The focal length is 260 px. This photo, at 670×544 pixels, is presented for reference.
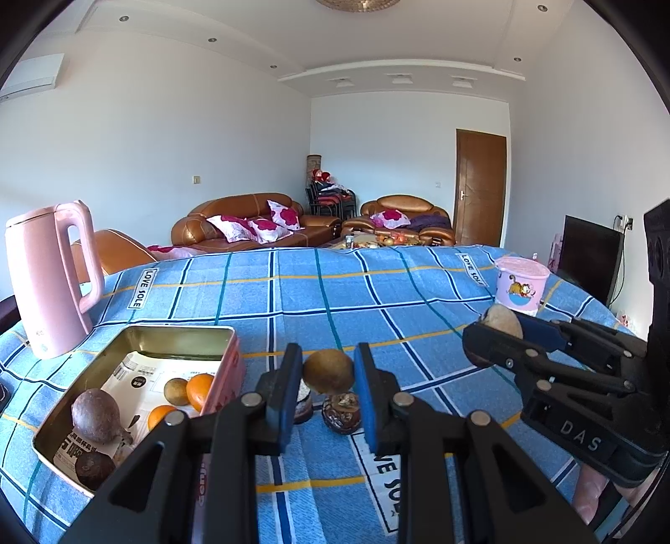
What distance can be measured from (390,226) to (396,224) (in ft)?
0.315

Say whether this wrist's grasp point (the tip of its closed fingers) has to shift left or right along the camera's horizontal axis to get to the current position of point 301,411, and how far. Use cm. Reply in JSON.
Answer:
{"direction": "left", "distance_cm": 2.0}

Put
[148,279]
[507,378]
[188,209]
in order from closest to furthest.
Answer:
[507,378]
[148,279]
[188,209]

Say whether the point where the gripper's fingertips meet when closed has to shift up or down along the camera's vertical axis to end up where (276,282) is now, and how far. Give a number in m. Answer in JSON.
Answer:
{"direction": "up", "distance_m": 0.041}

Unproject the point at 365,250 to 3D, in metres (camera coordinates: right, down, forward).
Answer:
(0.071, -0.068, 0.478)

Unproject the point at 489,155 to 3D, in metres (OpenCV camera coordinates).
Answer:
(2.630, -2.138, 3.153)

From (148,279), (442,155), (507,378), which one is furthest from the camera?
(442,155)

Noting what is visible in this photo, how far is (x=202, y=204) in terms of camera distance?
8.113ft

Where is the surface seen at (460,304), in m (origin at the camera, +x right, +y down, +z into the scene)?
(0.221, 0.030, 0.384)

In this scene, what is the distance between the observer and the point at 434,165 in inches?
140.64

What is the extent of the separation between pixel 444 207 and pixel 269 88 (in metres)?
3.344

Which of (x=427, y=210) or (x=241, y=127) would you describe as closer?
(x=241, y=127)

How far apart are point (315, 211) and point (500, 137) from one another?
11.266 feet

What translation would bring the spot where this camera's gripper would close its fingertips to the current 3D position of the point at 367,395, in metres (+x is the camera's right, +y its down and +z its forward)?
(0.014, 0.003, -0.048)

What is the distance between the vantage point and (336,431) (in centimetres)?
17.6

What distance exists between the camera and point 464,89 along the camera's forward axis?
2721mm

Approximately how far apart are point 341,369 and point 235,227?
7.616ft

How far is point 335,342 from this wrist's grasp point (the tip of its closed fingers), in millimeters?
171

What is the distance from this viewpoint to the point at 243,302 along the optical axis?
36.0 centimetres

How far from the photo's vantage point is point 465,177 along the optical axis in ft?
11.362

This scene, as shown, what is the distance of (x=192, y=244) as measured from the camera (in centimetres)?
211.0

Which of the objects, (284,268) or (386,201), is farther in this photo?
(386,201)

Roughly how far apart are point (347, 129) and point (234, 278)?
4.459m

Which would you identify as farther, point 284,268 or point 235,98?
point 235,98

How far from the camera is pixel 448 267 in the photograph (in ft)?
1.498

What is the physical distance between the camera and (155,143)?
177.5 centimetres

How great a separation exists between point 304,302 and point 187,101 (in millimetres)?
2926
